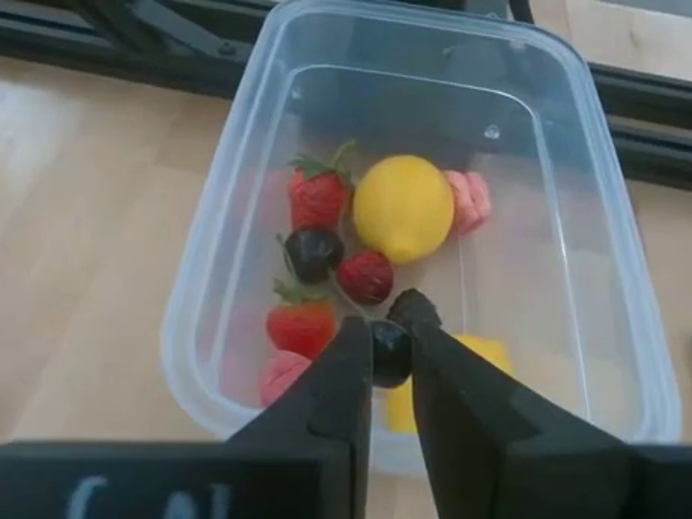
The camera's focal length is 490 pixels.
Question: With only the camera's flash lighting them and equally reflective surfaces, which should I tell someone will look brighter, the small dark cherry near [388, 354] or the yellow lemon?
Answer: the small dark cherry

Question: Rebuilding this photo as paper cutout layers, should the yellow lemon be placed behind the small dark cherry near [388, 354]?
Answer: yes

